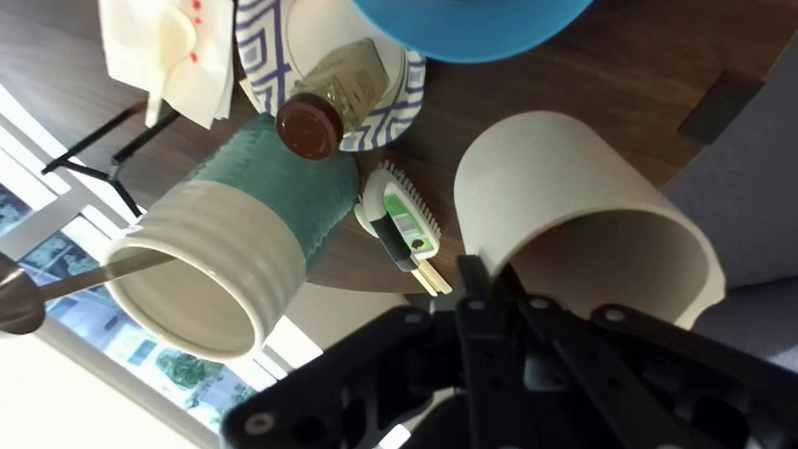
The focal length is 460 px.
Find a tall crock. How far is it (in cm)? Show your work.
Position in the image: (249, 218)
Edge pixels: (168, 191), (305, 279)
Span in pixels = √((305 − 168)² + (279 − 191)²) = 163 px
True span ≈ 12.3 cm
Depth = focal length × true span / span in pixels = 460 × 12.3 / 163 = 34.7 cm
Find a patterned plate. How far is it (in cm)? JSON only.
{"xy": [265, 59], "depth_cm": 37.4}
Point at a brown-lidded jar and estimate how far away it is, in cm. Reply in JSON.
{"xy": [340, 94], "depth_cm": 31.8}
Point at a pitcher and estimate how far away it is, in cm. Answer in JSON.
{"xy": [530, 173], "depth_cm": 16.6}
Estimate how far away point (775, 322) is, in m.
1.057
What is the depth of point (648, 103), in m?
0.340
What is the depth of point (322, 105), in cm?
29.9
